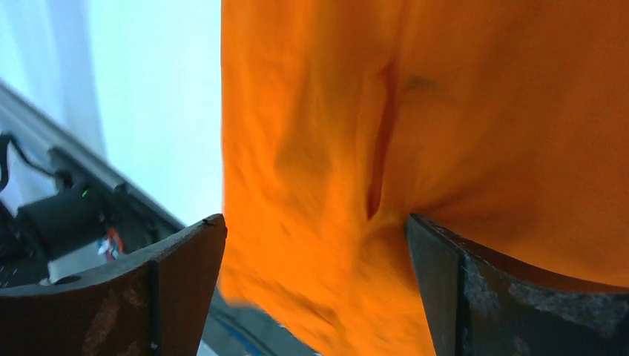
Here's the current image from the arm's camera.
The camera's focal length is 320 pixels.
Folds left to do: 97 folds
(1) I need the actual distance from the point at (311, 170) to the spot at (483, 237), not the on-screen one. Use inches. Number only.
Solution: 3.3
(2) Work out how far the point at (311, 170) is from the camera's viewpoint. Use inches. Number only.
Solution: 6.3
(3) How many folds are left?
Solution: There are 97 folds left to do.
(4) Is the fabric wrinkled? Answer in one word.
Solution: Yes
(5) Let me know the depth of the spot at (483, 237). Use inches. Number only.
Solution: 5.2
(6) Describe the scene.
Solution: A large piece of orange cloth with folds and creases fills much of the view, lying over a pale surface. Two dark gripper fingers reach in from the bottom edge. Some blurry black equipment is visible at the left.
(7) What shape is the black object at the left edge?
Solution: Roughly cylindrical
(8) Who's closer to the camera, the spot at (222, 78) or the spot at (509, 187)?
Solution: spot at (509, 187)
